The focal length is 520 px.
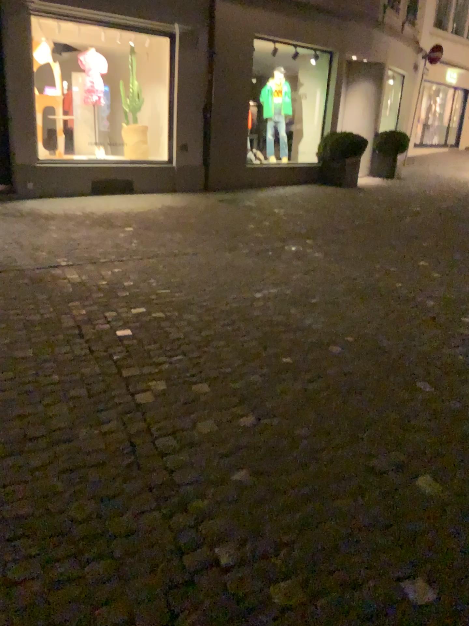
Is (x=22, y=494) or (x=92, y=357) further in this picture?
(x=92, y=357)

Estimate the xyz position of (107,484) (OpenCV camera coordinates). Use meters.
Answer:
(-0.48, 0.68, 1.98)

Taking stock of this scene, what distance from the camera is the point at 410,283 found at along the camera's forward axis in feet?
15.3

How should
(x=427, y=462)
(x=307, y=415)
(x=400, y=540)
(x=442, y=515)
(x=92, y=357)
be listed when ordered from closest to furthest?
(x=400, y=540), (x=442, y=515), (x=427, y=462), (x=307, y=415), (x=92, y=357)

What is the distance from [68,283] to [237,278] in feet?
4.56

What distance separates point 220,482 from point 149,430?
1.50ft

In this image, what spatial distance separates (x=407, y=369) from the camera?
3.05m

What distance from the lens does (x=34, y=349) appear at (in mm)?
3020

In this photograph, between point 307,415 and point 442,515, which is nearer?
point 442,515

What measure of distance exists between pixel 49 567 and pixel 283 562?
2.42ft

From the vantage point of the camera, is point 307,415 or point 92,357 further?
point 92,357

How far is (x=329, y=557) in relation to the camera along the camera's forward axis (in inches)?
67.4

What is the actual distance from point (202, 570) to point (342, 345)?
1937 millimetres

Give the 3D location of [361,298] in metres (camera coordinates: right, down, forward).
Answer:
(1.03, -0.06, 4.18)

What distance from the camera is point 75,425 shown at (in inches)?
91.6

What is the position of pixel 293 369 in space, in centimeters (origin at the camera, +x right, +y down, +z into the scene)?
(34, 36, 295)

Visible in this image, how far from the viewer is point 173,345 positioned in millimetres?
3160

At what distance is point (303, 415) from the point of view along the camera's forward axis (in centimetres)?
251

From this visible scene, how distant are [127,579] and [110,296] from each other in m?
2.59

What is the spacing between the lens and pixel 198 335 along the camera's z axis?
3312 mm

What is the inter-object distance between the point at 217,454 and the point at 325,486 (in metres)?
0.46

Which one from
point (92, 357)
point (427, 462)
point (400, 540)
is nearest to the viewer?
point (400, 540)

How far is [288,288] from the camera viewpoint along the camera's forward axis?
4289 millimetres
